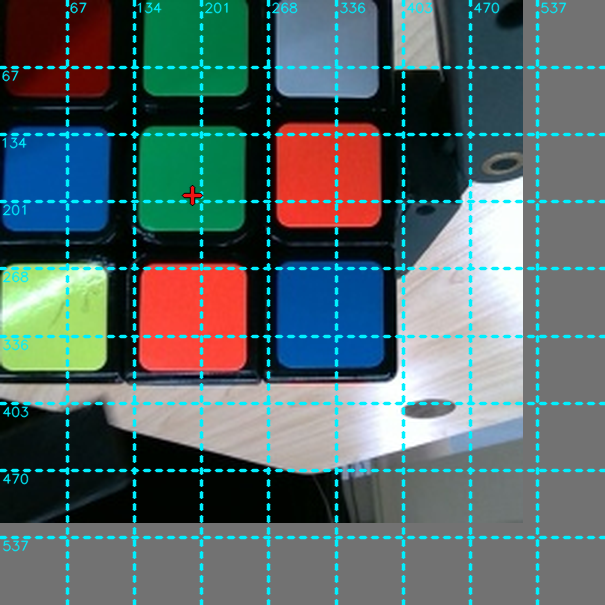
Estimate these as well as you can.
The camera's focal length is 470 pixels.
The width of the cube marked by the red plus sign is 15 millimeters.
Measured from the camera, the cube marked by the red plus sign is 68 millimeters away.
